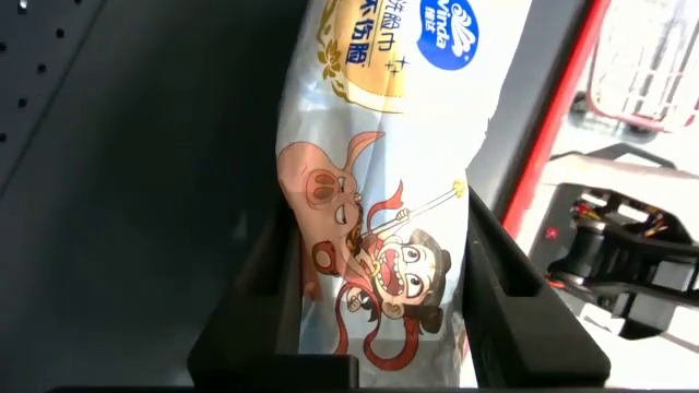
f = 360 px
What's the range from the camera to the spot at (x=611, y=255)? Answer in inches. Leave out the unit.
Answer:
33.6
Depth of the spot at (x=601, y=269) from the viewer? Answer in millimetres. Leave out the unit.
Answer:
850
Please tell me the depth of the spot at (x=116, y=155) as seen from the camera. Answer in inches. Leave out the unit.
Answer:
9.2
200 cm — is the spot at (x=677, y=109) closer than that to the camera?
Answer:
Yes.
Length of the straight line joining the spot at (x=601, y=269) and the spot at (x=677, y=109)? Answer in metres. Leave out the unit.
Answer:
0.583
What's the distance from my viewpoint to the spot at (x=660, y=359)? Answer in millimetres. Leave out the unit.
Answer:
783
